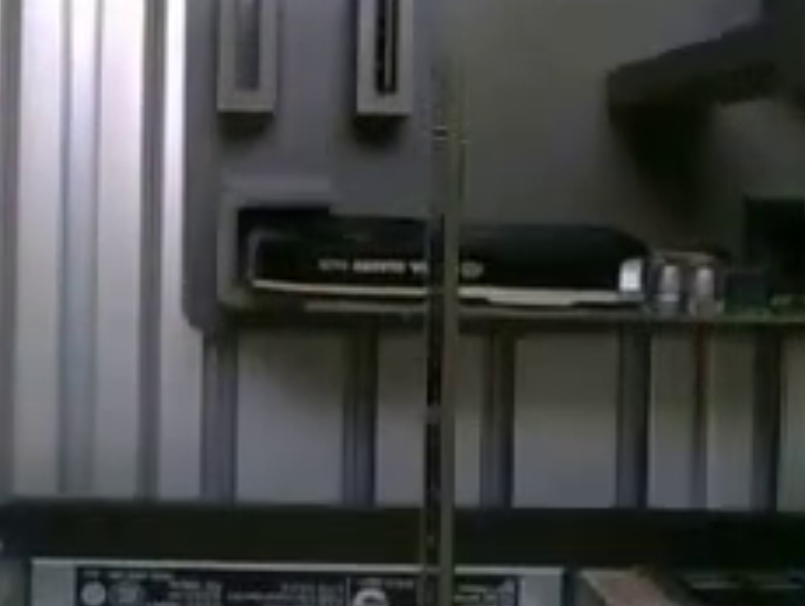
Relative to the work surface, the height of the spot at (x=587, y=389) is 0mm.
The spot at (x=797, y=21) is 140mm above the work surface.
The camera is 386mm above the work surface.
